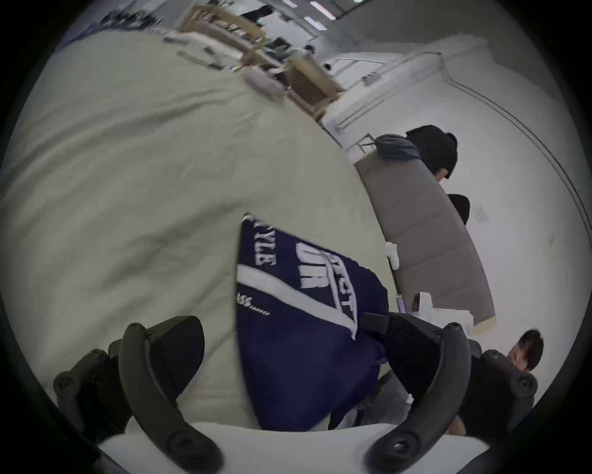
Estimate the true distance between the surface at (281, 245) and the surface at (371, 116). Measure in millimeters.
Somewhere around 3950 millimeters.
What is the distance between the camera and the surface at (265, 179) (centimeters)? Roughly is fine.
25 centimeters from the camera.
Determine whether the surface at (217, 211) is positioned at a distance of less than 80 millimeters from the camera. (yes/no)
no
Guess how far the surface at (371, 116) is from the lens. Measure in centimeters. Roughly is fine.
It's about 283 centimeters away.
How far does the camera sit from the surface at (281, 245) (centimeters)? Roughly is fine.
Around 20 centimeters.
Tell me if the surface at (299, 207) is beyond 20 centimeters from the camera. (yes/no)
yes
